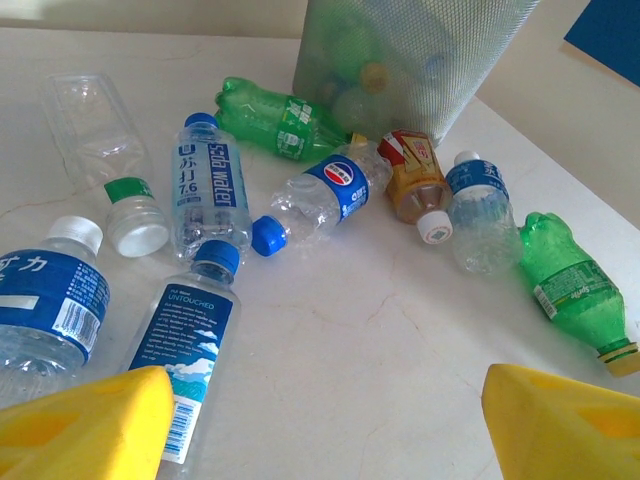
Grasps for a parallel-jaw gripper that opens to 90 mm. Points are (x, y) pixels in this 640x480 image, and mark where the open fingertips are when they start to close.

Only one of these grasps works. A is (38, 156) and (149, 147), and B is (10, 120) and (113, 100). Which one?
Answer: A

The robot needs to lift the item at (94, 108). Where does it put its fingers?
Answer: [[50, 179], [156, 159]]

